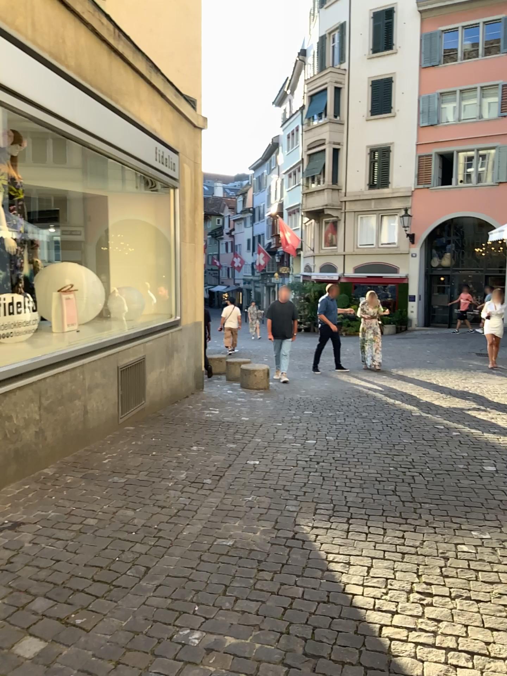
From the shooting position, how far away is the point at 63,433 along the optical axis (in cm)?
459

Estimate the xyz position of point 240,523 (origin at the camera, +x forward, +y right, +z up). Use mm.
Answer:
(3436, -74, -1171)

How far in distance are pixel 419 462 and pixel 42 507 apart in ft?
9.70

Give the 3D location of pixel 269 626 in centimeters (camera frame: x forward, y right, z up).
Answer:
(234, 7, -122)

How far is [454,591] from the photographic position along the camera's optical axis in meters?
2.66

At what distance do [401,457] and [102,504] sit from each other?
256cm

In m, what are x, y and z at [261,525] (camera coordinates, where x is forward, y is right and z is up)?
(3.40, 0.05, -1.18)

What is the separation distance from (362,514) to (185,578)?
4.44ft

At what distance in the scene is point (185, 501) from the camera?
376cm

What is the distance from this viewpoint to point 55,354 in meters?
4.46

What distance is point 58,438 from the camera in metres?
4.52

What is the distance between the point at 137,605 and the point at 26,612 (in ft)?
1.49

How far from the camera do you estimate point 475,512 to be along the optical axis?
12.0 ft

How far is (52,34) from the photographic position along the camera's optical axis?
4.34m

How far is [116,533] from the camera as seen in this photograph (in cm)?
319

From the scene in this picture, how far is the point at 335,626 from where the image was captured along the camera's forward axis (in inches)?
92.7
